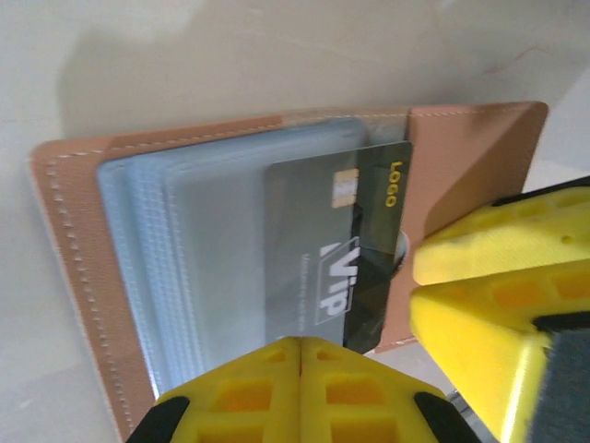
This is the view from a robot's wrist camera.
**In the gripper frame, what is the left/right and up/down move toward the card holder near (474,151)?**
right by 6.1 cm; up by 3.9 cm

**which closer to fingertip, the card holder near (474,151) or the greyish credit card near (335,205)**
the greyish credit card

